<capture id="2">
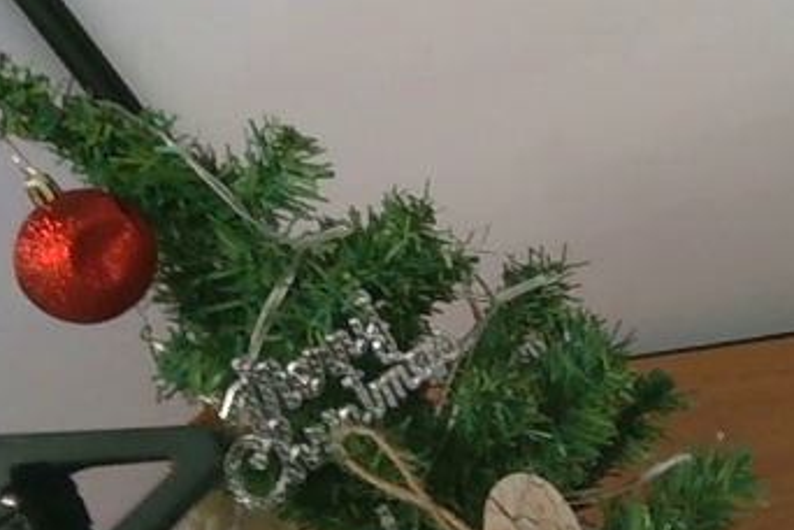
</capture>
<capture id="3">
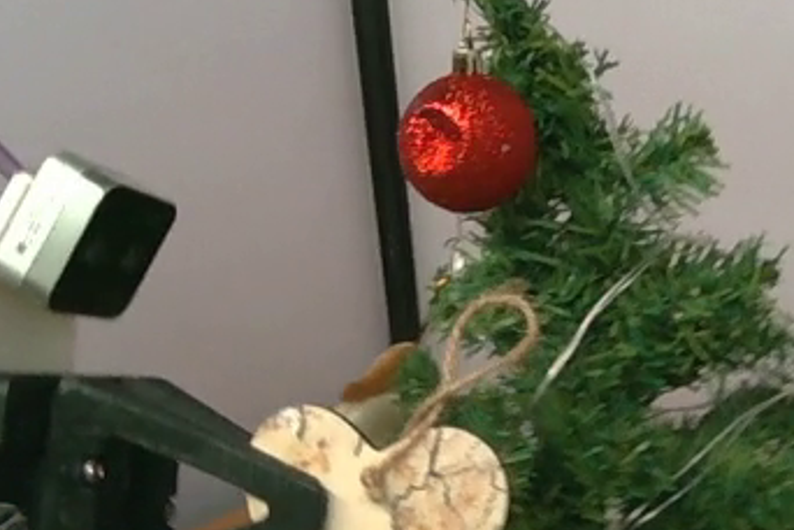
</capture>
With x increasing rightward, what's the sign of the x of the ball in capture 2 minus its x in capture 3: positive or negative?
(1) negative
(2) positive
1
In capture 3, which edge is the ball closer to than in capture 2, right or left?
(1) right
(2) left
1
